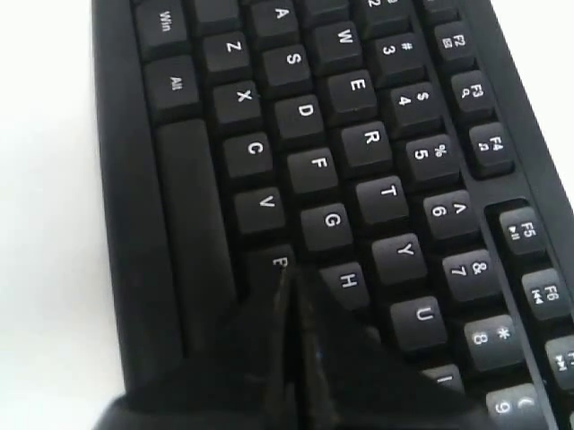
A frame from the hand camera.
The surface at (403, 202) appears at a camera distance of 13.5 cm.
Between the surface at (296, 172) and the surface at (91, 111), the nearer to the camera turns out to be the surface at (296, 172).
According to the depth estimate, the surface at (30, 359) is 14.0 cm from the camera.
